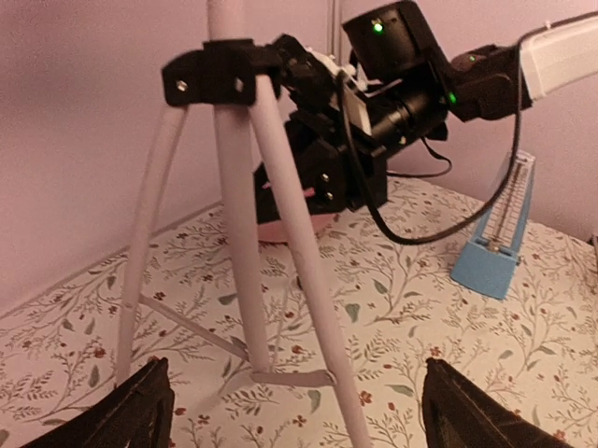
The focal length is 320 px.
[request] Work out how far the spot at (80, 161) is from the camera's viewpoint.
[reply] Around 409 mm
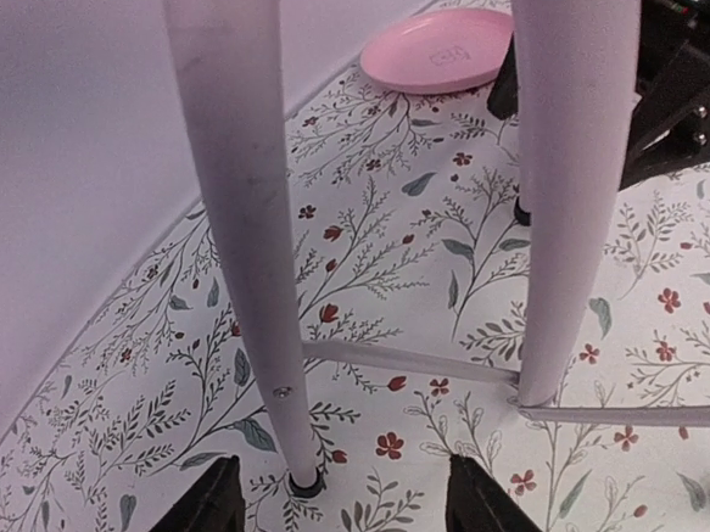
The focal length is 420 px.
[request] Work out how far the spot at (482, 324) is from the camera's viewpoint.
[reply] Around 250 mm
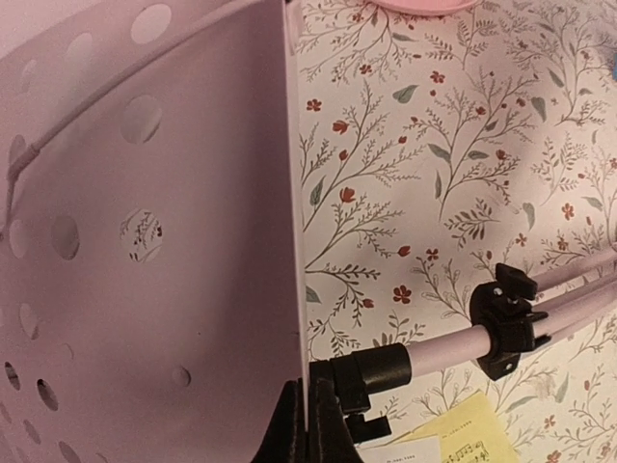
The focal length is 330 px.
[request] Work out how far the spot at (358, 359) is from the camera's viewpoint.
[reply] Around 152 mm
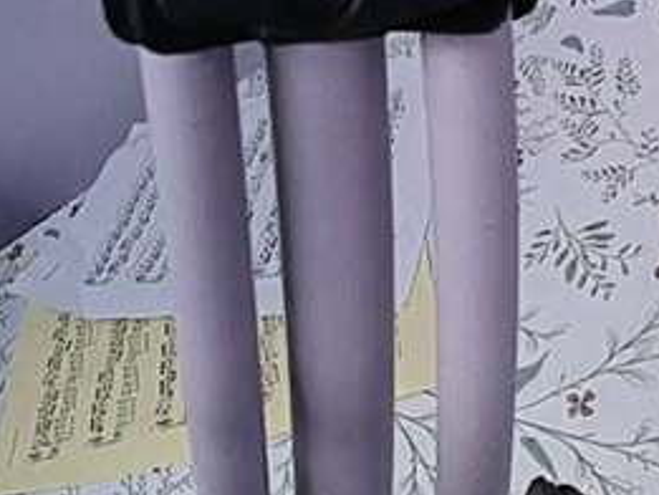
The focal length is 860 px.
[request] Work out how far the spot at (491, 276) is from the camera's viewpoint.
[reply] Around 108 mm
